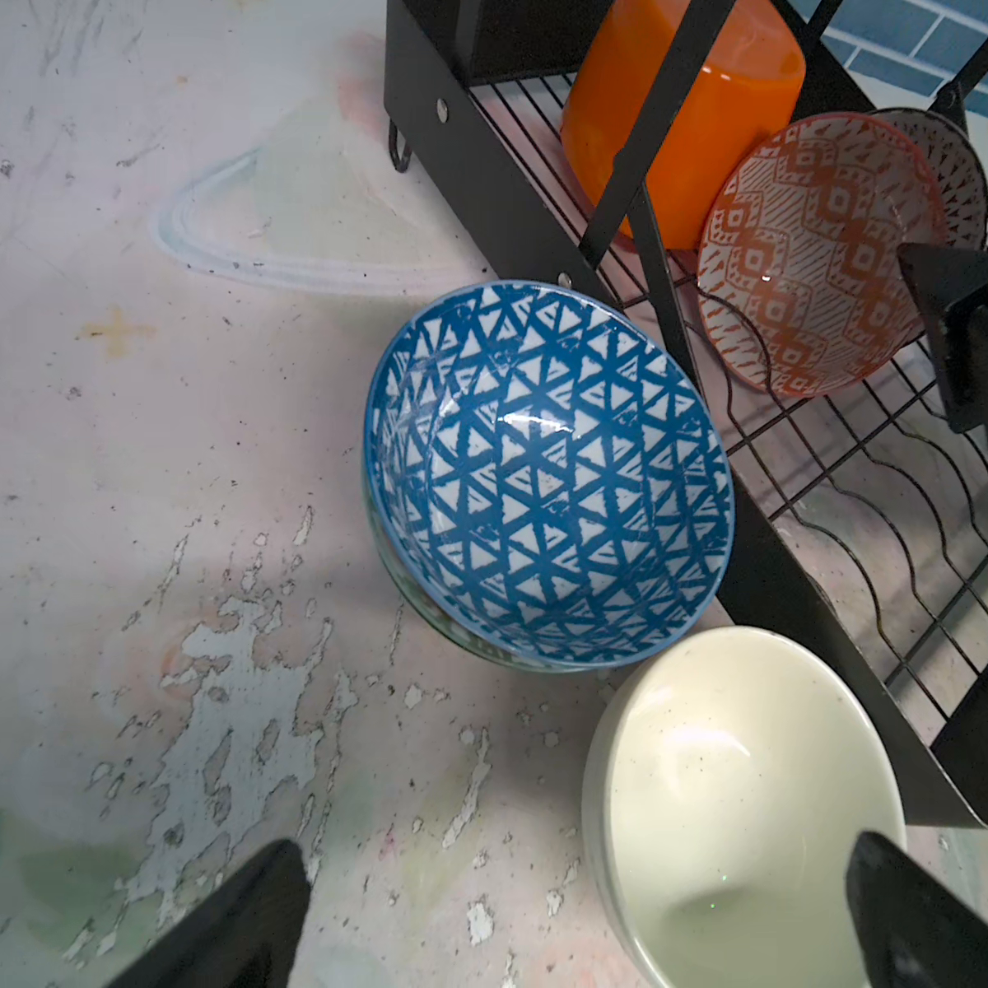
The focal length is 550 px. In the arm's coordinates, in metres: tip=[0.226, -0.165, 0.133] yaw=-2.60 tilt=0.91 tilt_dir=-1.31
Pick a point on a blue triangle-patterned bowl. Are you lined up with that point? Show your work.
Blue triangle-patterned bowl: at (545, 478)
Going straight down, the gripper lands at: (445, 822)
Gap right in the image ≈ 0.021 m
Gap up in the image ≈ 0.114 m
Image right, in the arm's axes = (cos(yaw), sin(yaw)) = (cos(-2.60), sin(-2.60)) = (-0.857, -0.516)
Image up, in the arm's axes = (-sin(yaw), cos(yaw)) = (0.516, -0.857)
Move = gap right * image right + gap up * image up = 0.021 * (-0.857, -0.516) + 0.114 * (0.516, -0.857) = (0.041, -0.109) m
New position = tip + move = (0.226, -0.165) + (0.041, -0.109) = (0.267, -0.274) m
Length of the move = sqrt(0.041^2 + (-0.109)^2) = 0.116 m
Lined up (within 0.02 m)? 0.116 >= 0.02, so no
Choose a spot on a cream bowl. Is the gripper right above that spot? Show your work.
Cream bowl: at (734, 787)
Going straight down, the gripper lands at: (445, 822)
Gap right in the image ≈ 0.110 m
Gap up in the image ≈ 0.011 m
Image right, in the arm's axes = (cos(yaw), sin(yaw)) = (cos(-2.60), sin(-2.60)) = (-0.857, -0.516)
Image up, in the arm's axes = (-sin(yaw), cos(yaw)) = (0.516, -0.857)
Move = gap right * image right + gap up * image up = 0.110 * (-0.857, -0.516) + 0.011 * (0.516, -0.857) = (-0.089, -0.066) m
New position = tip + move = (0.226, -0.165) + (-0.089, -0.066) = (0.137, -0.231) m
Length of the move = sqrt((-0.089)^2 + (-0.066)^2) = 0.111 m
Lined up (within 0.02 m)? 0.111 >= 0.02, so no
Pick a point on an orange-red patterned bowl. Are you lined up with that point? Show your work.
Orange-red patterned bowl: at (811, 248)
Going straight down, the gripper lands at: (445, 822)
Gap right in the image ≈ 0.152 m
Gap up in the image ≈ 0.246 m
Image right, in the arm's axes = (cos(yaw), sin(yaw)) = (cos(-2.60), sin(-2.60)) = (-0.857, -0.516)
Image up, in the arm's axes = (-sin(yaw), cos(yaw)) = (0.516, -0.857)
Move = gap right * image right + gap up * image up = 0.152 * (-0.857, -0.516) + 0.246 * (0.516, -0.857) = (-0.003, -0.289) m
New position = tip + move = (0.226, -0.165) + (-0.003, -0.289) = (0.223, -0.454) m
Length of the move = sqrt((-0.003)^2 + (-0.289)^2) = 0.289 m
Lined up (within 0.02 m)? 0.289 >= 0.02, so no
